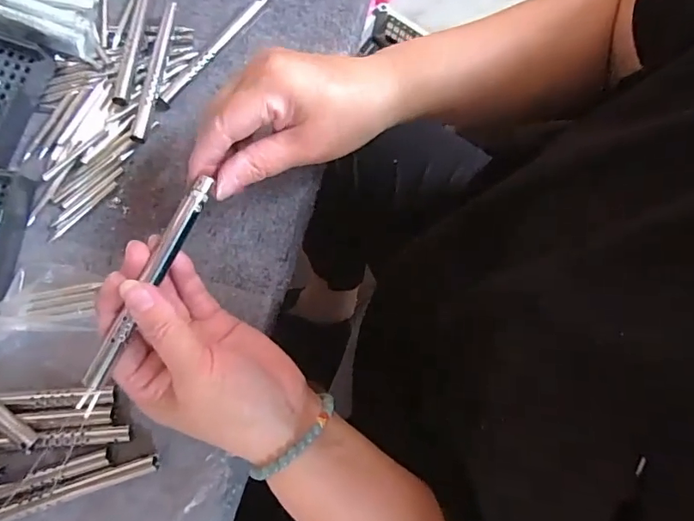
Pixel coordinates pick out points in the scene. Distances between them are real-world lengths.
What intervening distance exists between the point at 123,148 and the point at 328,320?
0.52 m

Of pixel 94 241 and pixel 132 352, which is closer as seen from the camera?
pixel 132 352

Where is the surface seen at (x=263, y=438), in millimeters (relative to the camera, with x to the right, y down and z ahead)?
(-43, 88, 235)

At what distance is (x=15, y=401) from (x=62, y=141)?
0.18m

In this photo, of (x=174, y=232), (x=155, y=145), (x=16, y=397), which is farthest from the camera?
(x=155, y=145)

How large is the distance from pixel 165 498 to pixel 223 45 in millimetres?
315

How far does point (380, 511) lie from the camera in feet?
0.84

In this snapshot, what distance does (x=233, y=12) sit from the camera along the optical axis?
0.36 metres

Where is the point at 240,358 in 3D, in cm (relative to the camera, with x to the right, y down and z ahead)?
(-5.6, 4.9, 23.8)

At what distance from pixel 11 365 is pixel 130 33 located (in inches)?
9.86

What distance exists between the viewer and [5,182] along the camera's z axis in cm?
29.8

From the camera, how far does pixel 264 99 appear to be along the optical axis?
234 millimetres

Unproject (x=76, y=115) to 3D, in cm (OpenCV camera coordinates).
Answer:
(-19.6, -10.4, 32.4)

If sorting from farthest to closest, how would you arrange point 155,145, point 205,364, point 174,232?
point 155,145 > point 174,232 > point 205,364

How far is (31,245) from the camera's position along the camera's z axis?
30.2 centimetres

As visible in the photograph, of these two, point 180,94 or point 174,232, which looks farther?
point 180,94

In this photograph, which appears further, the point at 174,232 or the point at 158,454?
the point at 158,454

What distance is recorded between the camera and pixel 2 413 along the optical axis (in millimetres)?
269

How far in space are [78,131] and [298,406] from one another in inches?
9.64

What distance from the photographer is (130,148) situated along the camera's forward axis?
1.054 ft

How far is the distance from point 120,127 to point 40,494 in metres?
0.24

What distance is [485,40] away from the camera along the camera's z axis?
0.30 m

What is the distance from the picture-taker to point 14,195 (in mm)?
300
